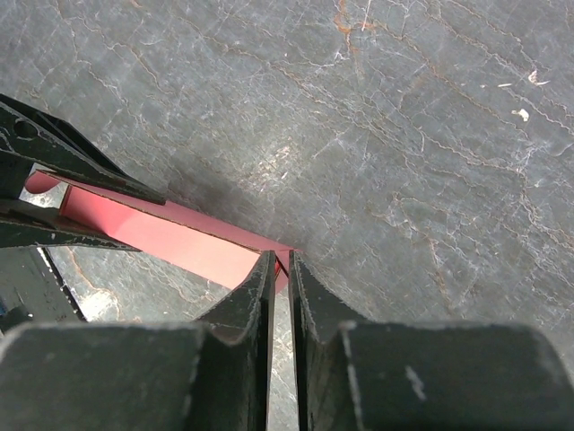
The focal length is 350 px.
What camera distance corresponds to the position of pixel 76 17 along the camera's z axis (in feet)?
0.965

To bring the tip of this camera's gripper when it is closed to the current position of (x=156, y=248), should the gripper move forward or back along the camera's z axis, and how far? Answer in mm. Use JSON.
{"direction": "forward", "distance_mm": 34}

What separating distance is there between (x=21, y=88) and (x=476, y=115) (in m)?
0.368

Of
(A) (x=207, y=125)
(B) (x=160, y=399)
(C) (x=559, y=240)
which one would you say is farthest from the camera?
(A) (x=207, y=125)

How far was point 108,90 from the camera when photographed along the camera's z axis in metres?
0.286

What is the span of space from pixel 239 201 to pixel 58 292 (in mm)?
172

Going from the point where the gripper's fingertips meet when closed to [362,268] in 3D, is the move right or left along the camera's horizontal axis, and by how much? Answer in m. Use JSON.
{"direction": "right", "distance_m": 0.056}

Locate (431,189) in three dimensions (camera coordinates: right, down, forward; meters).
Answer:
(0.099, -0.018, 0.236)

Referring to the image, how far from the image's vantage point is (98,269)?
0.924 ft

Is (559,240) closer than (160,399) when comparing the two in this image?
No

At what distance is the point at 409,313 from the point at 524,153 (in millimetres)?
129

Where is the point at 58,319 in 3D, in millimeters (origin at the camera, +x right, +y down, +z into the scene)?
(-187, 85, 286)

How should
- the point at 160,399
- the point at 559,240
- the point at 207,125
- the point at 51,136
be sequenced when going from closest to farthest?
the point at 160,399 < the point at 51,136 < the point at 559,240 < the point at 207,125

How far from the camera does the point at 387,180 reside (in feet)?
0.793

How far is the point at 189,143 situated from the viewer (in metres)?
0.270

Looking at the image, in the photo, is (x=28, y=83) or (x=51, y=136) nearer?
(x=51, y=136)

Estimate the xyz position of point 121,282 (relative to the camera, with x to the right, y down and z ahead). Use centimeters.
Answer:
(-13.0, 5.3, 27.7)

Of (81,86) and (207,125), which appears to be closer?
(207,125)

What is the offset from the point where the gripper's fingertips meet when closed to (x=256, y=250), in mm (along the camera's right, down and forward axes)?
(-12, -1, 26)

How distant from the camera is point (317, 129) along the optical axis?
252 millimetres

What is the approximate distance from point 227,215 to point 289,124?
8.1 centimetres

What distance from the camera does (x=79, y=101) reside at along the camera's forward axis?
0.291 meters

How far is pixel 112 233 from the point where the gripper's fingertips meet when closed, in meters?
0.099

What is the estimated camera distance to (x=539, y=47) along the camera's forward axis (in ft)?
0.743

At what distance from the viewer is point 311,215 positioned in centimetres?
25.1

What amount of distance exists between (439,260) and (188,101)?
21.8 centimetres

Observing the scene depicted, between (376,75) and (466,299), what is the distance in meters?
0.164
